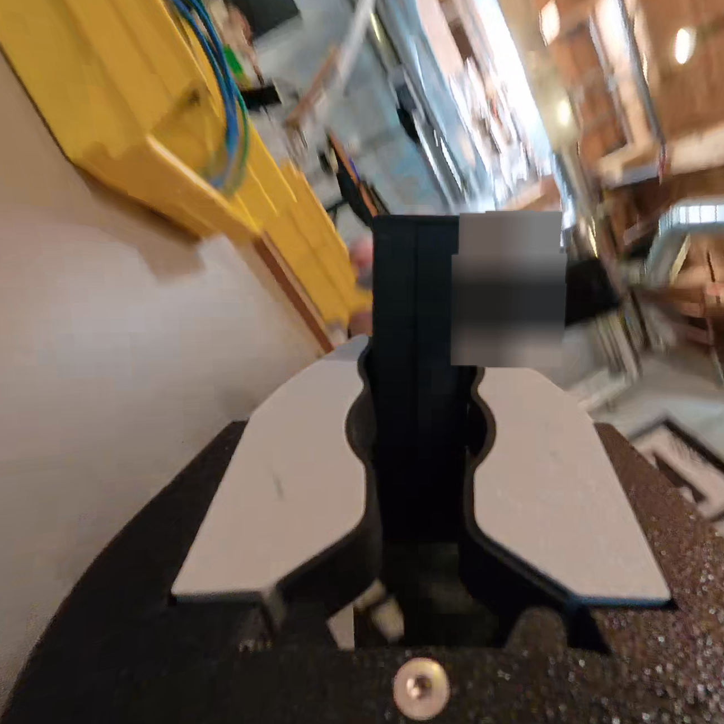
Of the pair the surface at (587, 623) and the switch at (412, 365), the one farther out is the switch at (412, 365).
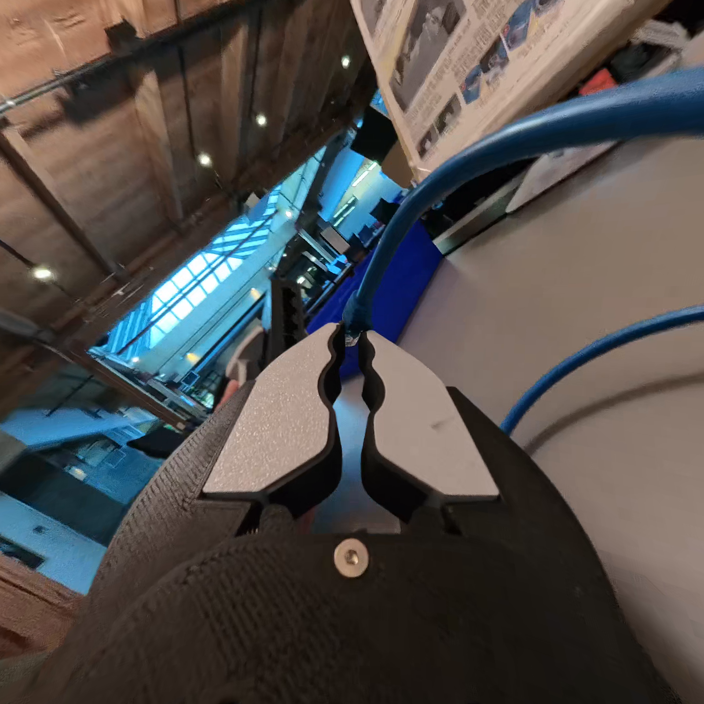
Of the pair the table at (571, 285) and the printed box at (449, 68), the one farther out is the printed box.
